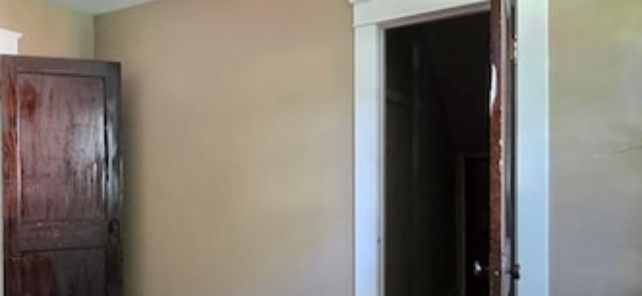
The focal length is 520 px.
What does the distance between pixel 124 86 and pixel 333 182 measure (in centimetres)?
177

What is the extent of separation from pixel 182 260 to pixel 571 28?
2475 mm

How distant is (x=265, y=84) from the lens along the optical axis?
3164mm

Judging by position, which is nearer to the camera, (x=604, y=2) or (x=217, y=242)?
(x=604, y=2)

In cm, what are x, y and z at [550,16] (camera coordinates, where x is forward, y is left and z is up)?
(263, -96, 56)

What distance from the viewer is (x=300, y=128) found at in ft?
10.0

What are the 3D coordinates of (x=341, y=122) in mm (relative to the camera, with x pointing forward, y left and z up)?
(2963, -84, 131)

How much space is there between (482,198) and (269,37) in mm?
3028

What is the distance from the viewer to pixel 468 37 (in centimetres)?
435

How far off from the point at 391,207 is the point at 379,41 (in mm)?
1117

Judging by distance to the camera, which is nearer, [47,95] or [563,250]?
[563,250]

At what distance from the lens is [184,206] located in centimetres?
341

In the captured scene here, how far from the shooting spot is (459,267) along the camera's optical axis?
17.4 ft

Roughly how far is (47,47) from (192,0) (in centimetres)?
109

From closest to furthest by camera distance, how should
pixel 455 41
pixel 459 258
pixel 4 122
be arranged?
pixel 4 122 < pixel 455 41 < pixel 459 258

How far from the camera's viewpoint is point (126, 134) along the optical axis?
3647mm

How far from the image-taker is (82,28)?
12.2ft

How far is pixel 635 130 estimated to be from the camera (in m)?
2.49

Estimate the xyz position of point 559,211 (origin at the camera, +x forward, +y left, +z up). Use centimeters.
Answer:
(256, -101, -29)

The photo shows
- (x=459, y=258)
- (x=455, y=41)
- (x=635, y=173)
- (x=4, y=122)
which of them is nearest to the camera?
(x=635, y=173)

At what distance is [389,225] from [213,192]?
3.77 feet

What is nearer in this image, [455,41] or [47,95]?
[47,95]

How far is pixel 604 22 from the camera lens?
8.40 ft
